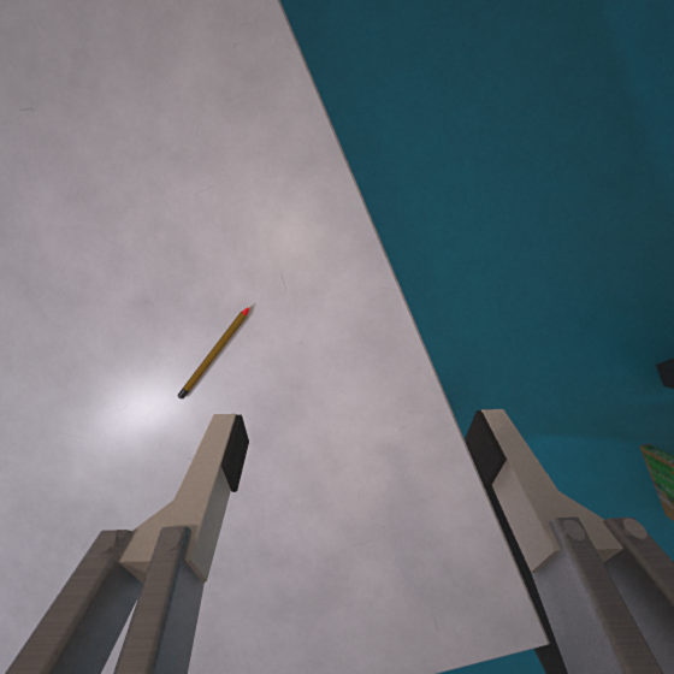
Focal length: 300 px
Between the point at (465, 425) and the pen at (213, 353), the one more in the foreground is the pen at (213, 353).
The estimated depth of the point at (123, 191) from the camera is 0.29 meters.
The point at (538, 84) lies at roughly 1.02 meters from the camera.
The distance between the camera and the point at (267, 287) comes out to 0.28 meters.
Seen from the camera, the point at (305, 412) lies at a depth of 0.29 meters.
